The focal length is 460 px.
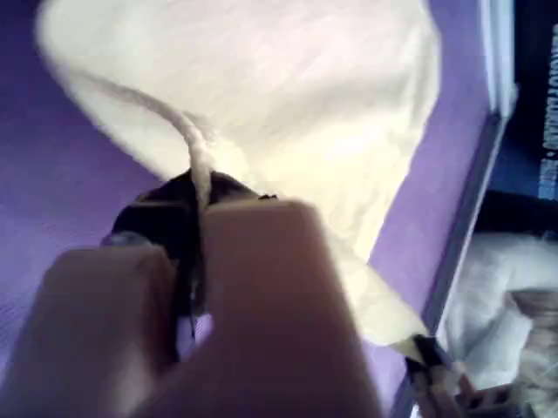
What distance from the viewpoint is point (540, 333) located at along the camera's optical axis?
0.802 metres

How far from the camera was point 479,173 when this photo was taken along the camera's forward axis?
0.629 metres

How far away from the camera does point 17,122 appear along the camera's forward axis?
0.127 metres

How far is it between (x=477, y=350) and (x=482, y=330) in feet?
0.116

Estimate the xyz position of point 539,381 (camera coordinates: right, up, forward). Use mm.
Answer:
(494, -294, 807)

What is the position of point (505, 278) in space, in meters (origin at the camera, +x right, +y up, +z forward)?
(0.430, -0.109, 0.803)

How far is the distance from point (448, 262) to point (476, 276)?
0.243 meters

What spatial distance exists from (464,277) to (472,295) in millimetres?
34

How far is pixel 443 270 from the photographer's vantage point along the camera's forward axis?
0.590 meters

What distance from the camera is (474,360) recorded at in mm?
778

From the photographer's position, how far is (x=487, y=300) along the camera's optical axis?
0.787 m

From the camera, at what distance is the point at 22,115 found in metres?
0.128

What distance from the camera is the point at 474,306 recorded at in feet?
2.571

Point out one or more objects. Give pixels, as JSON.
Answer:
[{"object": "fabric", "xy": [288, 104]}]
